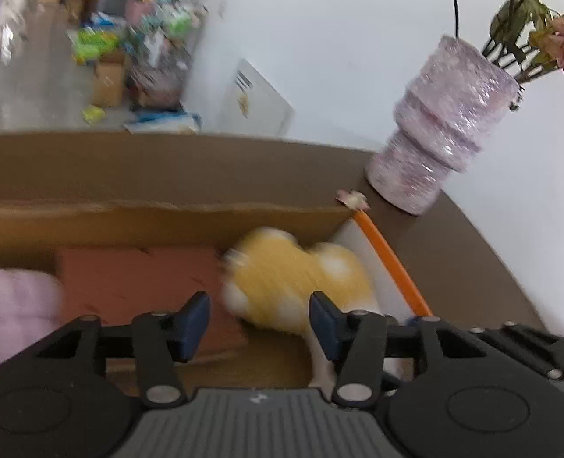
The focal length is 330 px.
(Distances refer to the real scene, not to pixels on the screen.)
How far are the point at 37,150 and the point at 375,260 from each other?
1.018ft

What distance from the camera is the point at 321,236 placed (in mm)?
249

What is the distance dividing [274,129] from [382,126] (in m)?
0.425

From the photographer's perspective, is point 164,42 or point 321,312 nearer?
point 321,312

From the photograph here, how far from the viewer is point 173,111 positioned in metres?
1.782

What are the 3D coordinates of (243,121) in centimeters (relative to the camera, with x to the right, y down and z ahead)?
(-14.4, -40.9, 119.7)

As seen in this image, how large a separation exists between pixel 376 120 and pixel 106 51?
182.0 cm

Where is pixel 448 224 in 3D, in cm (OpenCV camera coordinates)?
(27.1, -0.5, 48.5)

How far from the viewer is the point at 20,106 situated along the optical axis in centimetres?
136.5

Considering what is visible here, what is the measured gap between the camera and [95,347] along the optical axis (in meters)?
0.072

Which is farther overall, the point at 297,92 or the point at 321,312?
the point at 297,92

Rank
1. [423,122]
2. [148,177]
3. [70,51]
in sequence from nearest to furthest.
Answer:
[148,177] → [423,122] → [70,51]

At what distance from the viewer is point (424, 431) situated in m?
0.046

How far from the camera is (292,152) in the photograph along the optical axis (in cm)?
42.5

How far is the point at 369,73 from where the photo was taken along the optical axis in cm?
74.5

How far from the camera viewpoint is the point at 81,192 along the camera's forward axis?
0.232 metres

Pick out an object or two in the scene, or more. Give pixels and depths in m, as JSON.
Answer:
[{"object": "flat terracotta block", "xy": [140, 280], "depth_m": 0.173}, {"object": "box", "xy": [131, 214], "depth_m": 0.171}]

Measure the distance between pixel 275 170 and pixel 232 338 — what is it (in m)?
0.236
